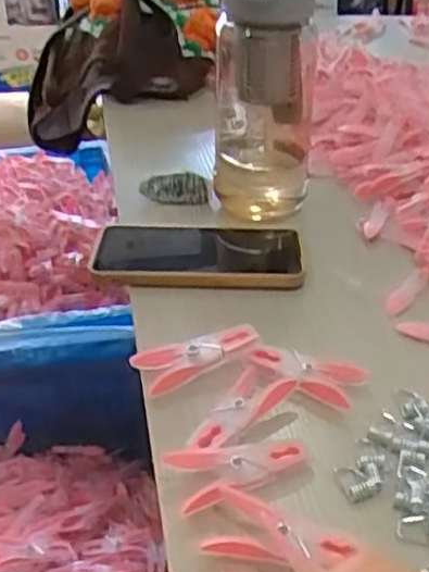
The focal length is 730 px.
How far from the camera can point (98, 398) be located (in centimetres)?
104.1

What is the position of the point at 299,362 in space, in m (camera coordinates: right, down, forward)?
(0.052, 0.047, 0.445)

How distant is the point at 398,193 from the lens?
64.9cm

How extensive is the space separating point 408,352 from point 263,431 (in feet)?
0.406

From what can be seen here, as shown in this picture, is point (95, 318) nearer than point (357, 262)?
No

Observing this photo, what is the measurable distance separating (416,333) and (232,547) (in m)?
0.218

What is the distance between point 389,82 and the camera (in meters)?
0.783

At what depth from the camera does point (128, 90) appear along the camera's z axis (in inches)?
33.90

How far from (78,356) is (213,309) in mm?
517

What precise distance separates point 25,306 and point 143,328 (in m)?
0.644

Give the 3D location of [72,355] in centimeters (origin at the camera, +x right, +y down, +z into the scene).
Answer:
(-19.5, 9.6, 101.8)

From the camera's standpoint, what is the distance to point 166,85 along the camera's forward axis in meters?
0.841

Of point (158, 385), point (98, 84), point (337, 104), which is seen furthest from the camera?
point (98, 84)

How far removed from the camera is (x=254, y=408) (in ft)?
1.325

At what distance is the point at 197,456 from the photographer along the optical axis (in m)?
0.377

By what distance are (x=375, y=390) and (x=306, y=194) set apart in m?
0.238

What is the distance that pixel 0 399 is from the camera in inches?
40.53

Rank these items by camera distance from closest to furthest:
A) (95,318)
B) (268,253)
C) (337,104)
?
(268,253) → (337,104) → (95,318)

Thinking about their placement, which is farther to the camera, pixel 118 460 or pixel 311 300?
pixel 118 460

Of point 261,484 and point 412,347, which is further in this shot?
point 412,347

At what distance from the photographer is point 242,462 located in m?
0.376

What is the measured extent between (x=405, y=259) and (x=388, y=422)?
18.7 cm

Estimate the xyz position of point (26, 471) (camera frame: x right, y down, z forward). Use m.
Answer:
(-0.250, 0.248, 0.985)
